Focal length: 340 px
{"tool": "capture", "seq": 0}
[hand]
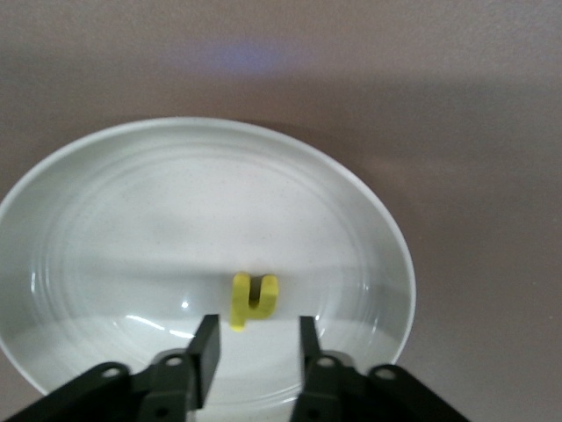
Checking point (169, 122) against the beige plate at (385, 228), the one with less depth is point (169, 122).
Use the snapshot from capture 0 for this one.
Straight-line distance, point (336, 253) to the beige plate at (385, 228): 3.3 cm.
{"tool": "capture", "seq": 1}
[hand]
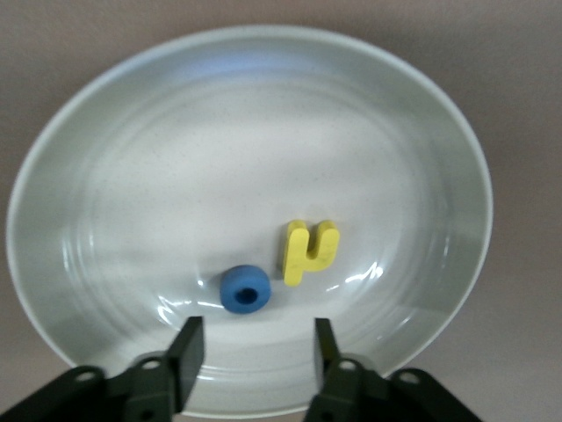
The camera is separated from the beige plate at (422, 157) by 14.4 cm.
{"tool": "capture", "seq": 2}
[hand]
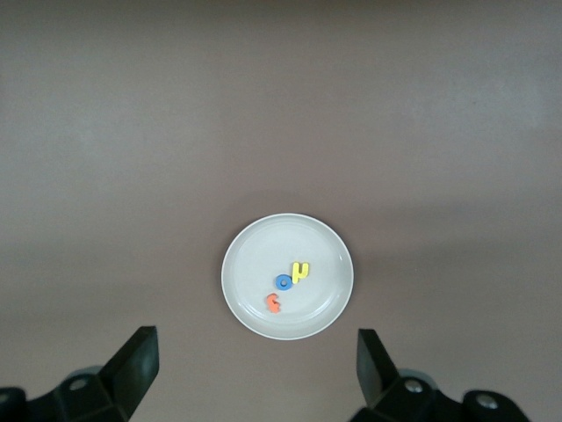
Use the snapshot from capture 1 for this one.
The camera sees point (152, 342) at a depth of 17.9 cm.
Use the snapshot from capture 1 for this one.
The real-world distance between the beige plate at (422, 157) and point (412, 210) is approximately 2.9 cm.
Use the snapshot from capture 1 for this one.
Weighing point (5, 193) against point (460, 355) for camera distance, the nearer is point (5, 193).
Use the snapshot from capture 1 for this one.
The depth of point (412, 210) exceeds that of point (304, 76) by 4.0 cm.
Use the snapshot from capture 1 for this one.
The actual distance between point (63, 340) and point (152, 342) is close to 4.3 cm.
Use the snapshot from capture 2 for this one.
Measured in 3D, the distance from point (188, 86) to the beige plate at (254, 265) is 28.3 cm.
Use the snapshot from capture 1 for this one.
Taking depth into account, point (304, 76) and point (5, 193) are 12.8 cm apart.
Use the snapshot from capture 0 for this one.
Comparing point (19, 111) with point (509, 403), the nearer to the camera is point (19, 111).
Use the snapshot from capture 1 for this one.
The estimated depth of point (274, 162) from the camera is 14.3 cm.
